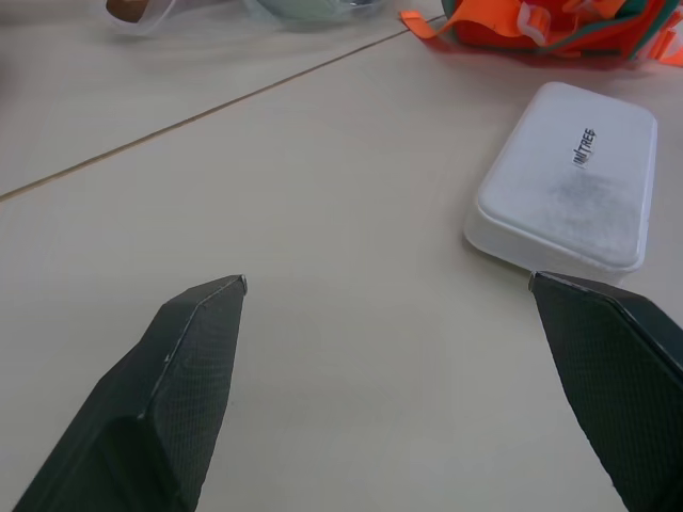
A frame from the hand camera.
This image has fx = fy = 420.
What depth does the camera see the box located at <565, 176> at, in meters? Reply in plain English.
Measured from the camera, the box located at <565, 176> is 0.222 m away.
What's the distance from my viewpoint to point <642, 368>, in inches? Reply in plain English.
Seen from the camera, point <642, 368> lies at a depth of 2.5 in.
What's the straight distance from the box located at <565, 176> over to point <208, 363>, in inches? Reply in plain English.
From the box located at <565, 176> to point <208, 363> it is 8.4 in.
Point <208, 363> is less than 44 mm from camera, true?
no
